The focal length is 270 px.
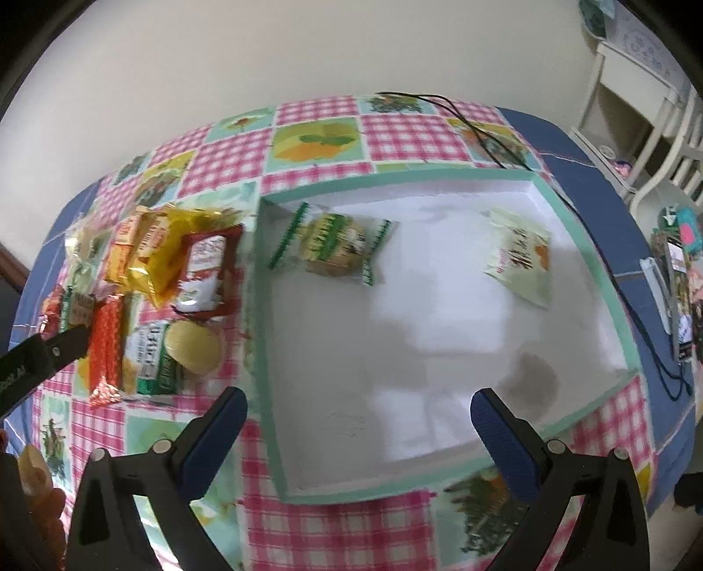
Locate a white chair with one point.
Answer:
[650,132]

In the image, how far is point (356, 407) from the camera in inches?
6.45

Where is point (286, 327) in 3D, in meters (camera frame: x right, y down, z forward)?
(-0.050, 0.013, 0.188)

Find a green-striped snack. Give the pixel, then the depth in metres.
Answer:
(334, 246), 0.192 metres

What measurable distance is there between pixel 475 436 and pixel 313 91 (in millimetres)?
508

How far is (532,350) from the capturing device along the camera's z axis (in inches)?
6.77

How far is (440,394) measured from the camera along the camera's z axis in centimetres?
16.4

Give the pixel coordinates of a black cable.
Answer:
(483,132)

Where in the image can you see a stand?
[657,294]

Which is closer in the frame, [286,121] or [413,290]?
[413,290]

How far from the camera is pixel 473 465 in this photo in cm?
12.3

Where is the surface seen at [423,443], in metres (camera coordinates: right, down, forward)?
(0.042, 0.085, 0.152)

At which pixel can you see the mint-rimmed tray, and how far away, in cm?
(264, 308), 18.5 cm

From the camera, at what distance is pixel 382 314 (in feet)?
0.623

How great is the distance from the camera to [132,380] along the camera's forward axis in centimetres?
14.8

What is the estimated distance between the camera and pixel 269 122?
12.57 inches

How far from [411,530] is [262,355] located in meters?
0.150

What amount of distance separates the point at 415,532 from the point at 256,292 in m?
0.192

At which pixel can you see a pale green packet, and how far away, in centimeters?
(523,259), 18.0 centimeters

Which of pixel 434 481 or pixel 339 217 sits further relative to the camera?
pixel 339 217

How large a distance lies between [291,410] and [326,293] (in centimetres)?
8.7

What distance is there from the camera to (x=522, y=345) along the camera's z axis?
174mm

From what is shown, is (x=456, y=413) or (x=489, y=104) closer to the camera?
(x=456, y=413)
